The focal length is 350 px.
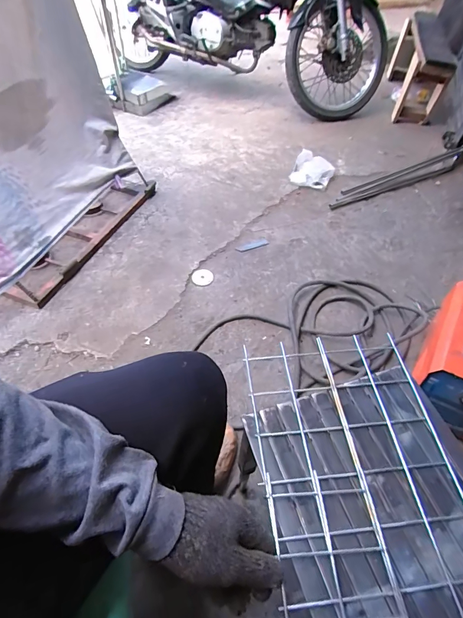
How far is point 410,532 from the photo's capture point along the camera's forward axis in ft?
1.26

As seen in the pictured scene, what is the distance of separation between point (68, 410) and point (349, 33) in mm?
2037

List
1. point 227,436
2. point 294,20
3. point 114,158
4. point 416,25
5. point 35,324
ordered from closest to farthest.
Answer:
1. point 227,436
2. point 35,324
3. point 114,158
4. point 294,20
5. point 416,25

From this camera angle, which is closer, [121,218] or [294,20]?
[121,218]

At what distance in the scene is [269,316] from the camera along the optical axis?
3.400 feet

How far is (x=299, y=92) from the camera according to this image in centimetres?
182.4

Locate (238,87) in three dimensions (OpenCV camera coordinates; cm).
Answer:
(4.3, -129.7, 205.3)

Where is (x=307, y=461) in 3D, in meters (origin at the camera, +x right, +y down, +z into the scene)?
(0.092, 0.184, 0.423)

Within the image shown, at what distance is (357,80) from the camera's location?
69.62 inches

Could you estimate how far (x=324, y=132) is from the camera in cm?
176.3

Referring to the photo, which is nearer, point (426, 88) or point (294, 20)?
point (294, 20)

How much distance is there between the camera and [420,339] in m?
1.01

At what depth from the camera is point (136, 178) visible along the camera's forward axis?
1388 mm

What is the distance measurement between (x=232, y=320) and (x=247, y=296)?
0.10 metres

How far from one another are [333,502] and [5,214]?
3.495 ft

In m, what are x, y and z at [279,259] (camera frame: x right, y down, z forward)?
(0.163, -0.172, 1.203)

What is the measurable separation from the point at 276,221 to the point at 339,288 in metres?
0.40

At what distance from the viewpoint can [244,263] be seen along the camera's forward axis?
46.93 inches

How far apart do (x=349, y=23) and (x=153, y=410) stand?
201.9 centimetres

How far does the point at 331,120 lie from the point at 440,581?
1948 mm

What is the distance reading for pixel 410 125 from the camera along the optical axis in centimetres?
181.1

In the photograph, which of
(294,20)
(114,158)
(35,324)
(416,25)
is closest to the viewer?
(35,324)
